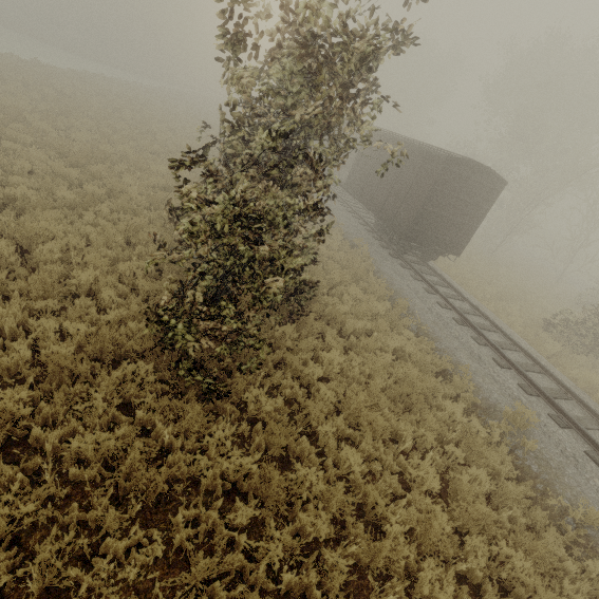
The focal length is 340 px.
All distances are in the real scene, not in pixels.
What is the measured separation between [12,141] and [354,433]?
15.4 meters

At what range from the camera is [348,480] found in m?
5.94

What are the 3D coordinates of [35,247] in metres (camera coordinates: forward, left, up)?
(7.70, 6.07, 1.20)

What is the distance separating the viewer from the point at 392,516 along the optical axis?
5.12 meters

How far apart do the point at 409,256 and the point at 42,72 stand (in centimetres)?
2922

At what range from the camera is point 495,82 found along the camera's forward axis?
102 ft

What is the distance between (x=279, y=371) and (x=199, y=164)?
15.9 ft

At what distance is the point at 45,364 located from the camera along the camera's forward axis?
5571 millimetres

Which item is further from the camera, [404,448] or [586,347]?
[586,347]

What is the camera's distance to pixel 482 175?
13865mm

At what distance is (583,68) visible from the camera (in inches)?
1119

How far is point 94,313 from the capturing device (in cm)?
657

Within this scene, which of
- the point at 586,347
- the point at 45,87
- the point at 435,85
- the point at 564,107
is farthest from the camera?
the point at 435,85

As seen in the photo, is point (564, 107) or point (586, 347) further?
point (564, 107)

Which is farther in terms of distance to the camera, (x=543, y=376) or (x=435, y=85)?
(x=435, y=85)

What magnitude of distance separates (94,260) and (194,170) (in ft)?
38.1

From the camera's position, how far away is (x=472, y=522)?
18.4 ft

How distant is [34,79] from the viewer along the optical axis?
850 inches

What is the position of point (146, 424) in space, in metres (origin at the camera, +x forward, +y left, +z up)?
(5.34, 2.41, -1.95)

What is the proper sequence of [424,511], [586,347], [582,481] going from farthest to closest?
[586,347]
[582,481]
[424,511]
